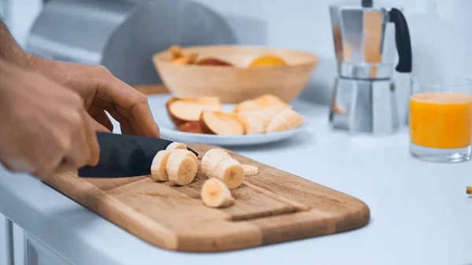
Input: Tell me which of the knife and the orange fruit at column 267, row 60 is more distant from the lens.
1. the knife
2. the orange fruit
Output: 2.
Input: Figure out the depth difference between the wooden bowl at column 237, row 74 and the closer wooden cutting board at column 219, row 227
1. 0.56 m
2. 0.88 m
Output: 1.
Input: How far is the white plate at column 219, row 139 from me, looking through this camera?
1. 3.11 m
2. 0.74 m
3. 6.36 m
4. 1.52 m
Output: 4.
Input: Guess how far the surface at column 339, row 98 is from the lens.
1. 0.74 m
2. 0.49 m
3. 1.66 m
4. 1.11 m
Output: 3.
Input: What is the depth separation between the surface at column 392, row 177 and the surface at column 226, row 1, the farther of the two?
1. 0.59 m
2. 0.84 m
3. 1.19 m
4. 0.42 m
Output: 2.
